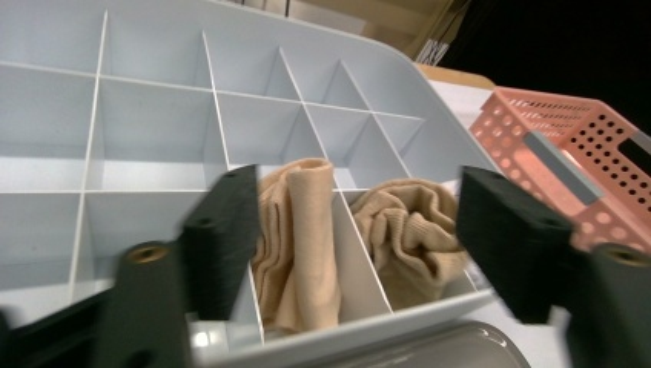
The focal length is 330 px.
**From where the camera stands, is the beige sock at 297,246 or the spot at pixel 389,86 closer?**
the beige sock at 297,246

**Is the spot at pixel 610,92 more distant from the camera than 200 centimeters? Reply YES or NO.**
NO

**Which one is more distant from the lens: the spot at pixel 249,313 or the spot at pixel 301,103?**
the spot at pixel 301,103

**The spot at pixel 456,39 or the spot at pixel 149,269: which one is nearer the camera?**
the spot at pixel 149,269

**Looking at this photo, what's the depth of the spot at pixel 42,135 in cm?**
around 19.7 centimeters

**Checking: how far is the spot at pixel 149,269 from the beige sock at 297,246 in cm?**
around 9.6 centimeters

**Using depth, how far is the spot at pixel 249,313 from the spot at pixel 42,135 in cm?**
around 17.0 centimeters

